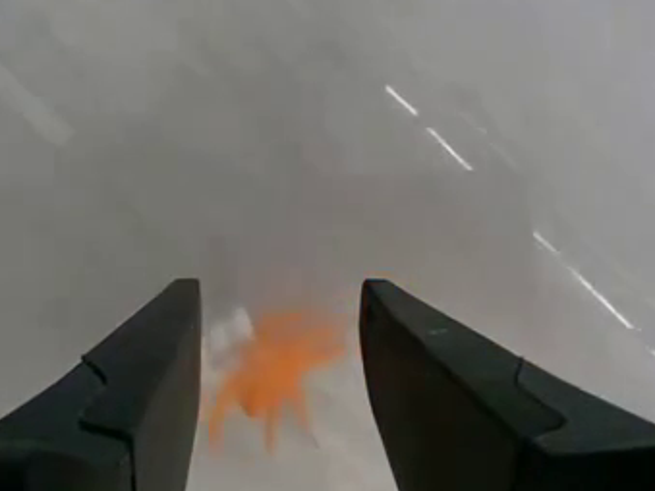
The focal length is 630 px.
[INFO] camera-to-spot at (512, 53) distance: 12.7 centimetres
[INFO] lens-to-spot at (294, 455) distance: 13.8 centimetres
[INFO] the spot at (397, 404) camera distance: 9.4 centimetres
[INFO] depth to the spot at (269, 80): 12.1 centimetres
[INFO] measured depth of the spot at (381, 165): 12.8 centimetres
[INFO] camera range to the spot at (412, 39): 12.4 centimetres
[INFO] depth at the spot at (348, 325): 13.4 centimetres
